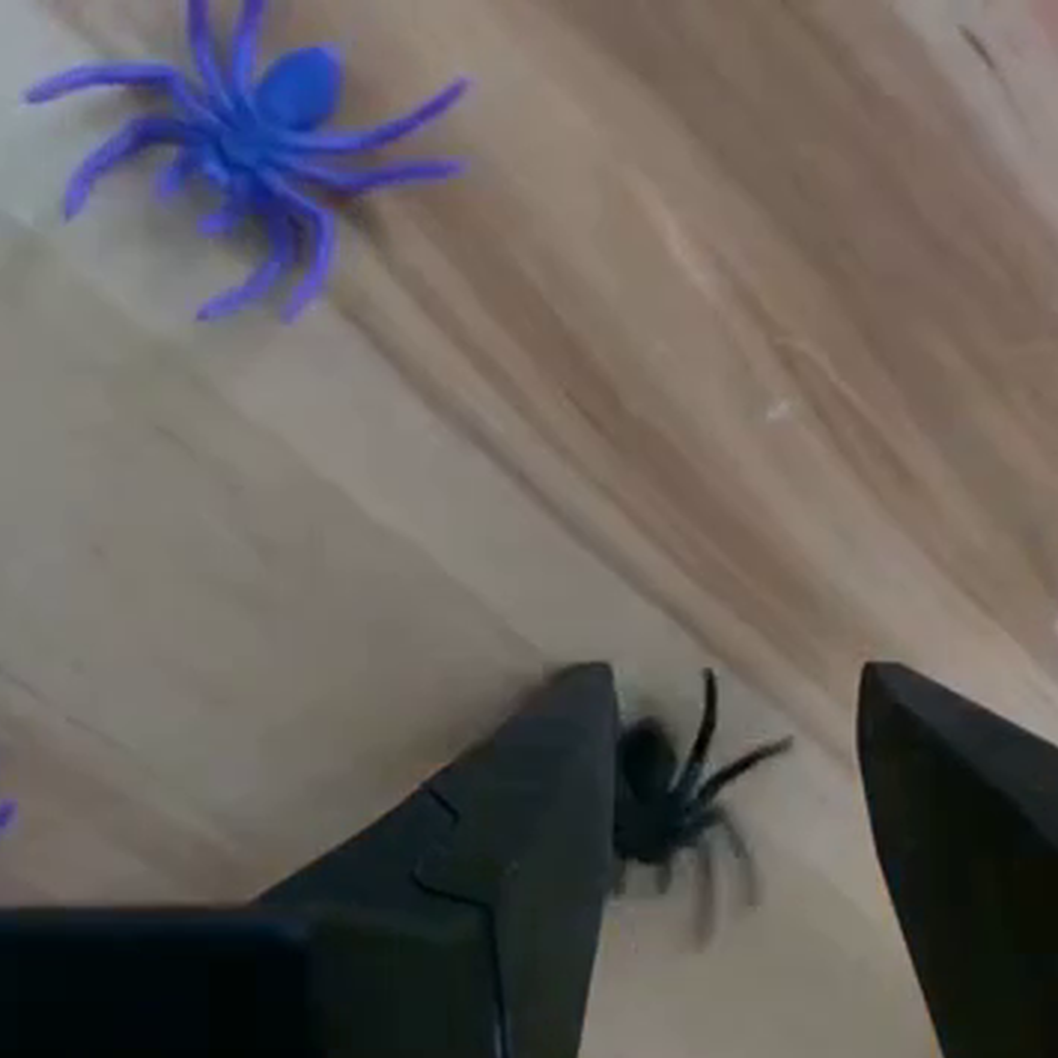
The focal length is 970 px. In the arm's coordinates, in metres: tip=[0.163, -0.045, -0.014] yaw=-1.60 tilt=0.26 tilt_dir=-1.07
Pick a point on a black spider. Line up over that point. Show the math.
Black spider: pixel (683, 791)
Going straight down, the gripper lands at: (728, 678)
Offset right in the picture ≈ -0.006 m
Offset up in the picture ≈ -0.014 m
Picture right, in the arm's axes = (cos(yaw), sin(yaw)) = (cos(-1.60), sin(-1.60)) = (-0.029, -1.000)
Picture up, in the arm's axes = (-sin(yaw), cos(yaw)) = (1.000, -0.029)
Move = offset right × picture right + offset up × picture up = -0.006 × (-0.029, -1.000) + (-0.014) × (1.000, -0.029) = (-0.014, 0.006) m
New position = tip + move = (0.163, -0.045) + (-0.014, 0.006) = (0.149, -0.039) m
Distance to move = √((-0.014)² + 0.006²) = 0.015 m
Lined up before moving (within 0.02 m)? 0.015 < 0.02, so yes
